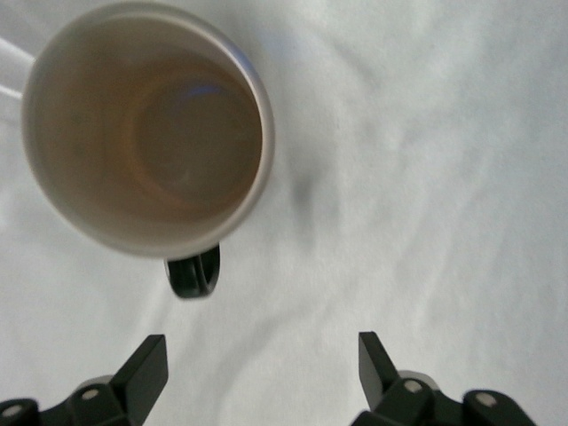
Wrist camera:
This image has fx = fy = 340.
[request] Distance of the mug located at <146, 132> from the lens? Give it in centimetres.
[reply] 20.5 cm
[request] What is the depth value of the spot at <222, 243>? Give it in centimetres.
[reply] 22.6 cm
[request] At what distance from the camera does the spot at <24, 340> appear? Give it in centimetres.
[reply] 22.8 cm
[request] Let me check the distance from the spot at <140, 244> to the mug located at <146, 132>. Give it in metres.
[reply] 0.068 m
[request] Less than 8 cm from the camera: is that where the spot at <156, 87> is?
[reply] No
